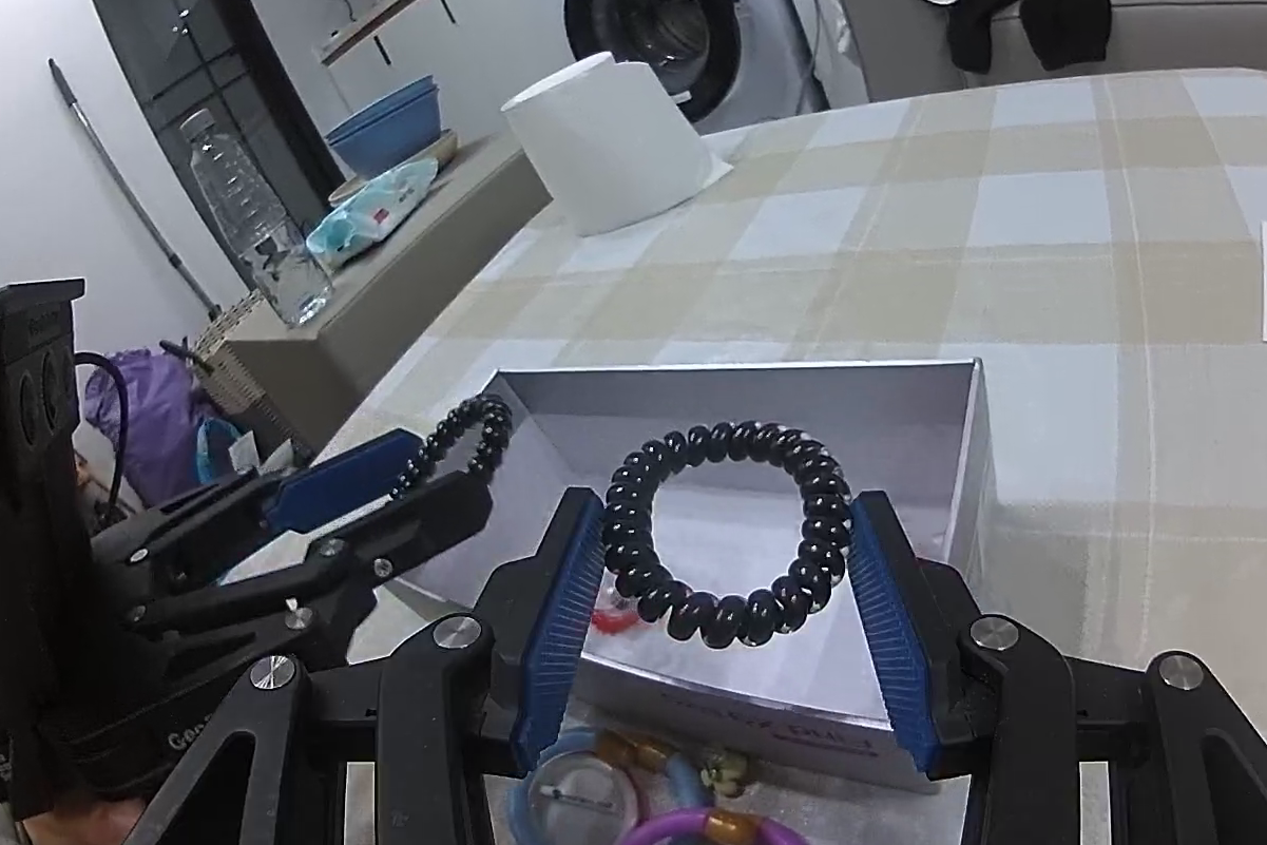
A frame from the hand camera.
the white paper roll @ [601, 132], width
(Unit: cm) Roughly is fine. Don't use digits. Twelve centimetres
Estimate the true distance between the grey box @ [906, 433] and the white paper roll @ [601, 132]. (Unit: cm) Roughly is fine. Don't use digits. Thirty-five centimetres
